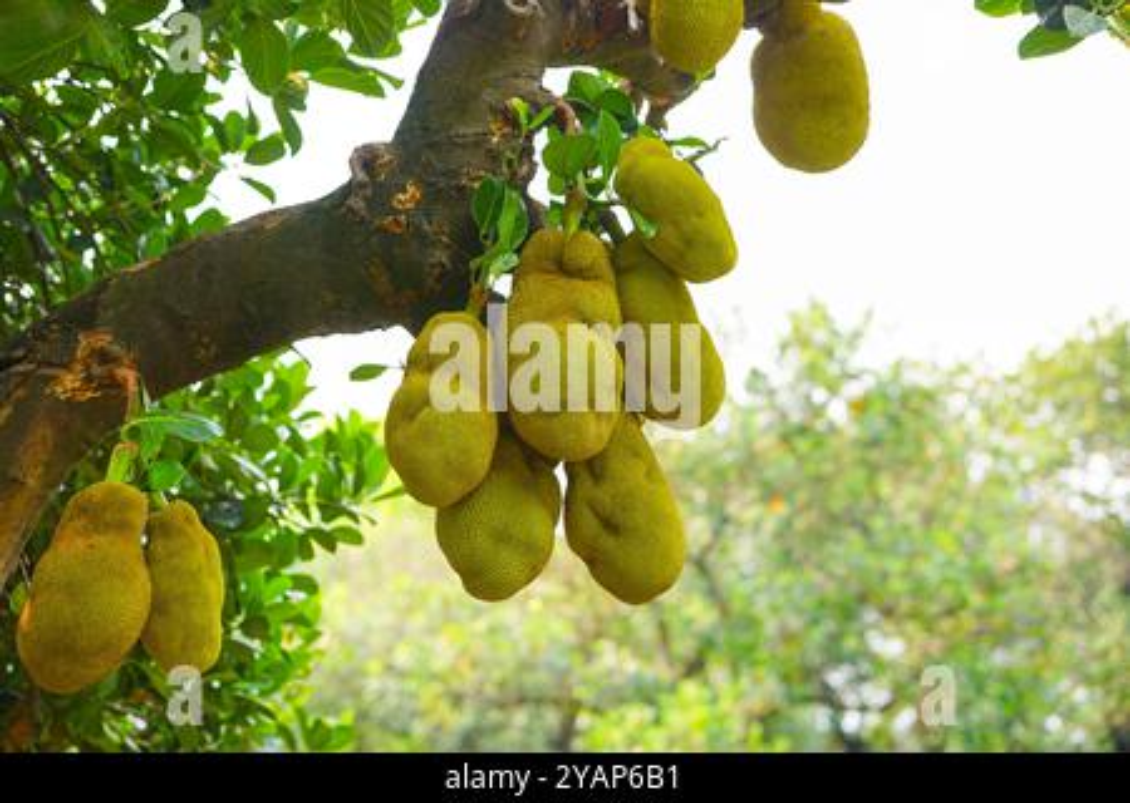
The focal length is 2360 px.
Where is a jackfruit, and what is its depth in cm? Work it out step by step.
Pixel: (573, 345)
Opposite edges: (561, 232), (566, 460)
Size in pixels = sqrt((566 - 561)**2 + (460 - 232)**2) = 228 px
Actual size ~ 32.0 cm
Distance = focal length * actual size / size in pixels = 2360 * 32.0 / 228 = 331.2 cm
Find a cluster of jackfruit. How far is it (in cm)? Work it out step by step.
Pixel: (591, 435)
Opposite edges: (475, 595), (686, 164)
Size in pixels = sqrt((686 - 475)**2 + (595 - 164)**2) = 480 px
Actual size ~ 68.9 cm
Distance = focal length * actual size / size in pixels = 2360 * 68.9 / 480 = 338.8 cm
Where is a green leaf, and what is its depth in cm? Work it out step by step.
Pixel: (179, 425)
Opposite edges: (129, 422), (222, 432)
Size in pixels = sqrt((222 - 129)**2 + (432 - 422)**2) = 94 px
Actual size ~ 13.9 cm
Distance = focal length * actual size / size in pixels = 2360 * 13.9 / 94 = 349.0 cm
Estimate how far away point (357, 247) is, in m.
3.61
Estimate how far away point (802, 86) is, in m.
3.75
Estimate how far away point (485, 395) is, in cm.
332.6
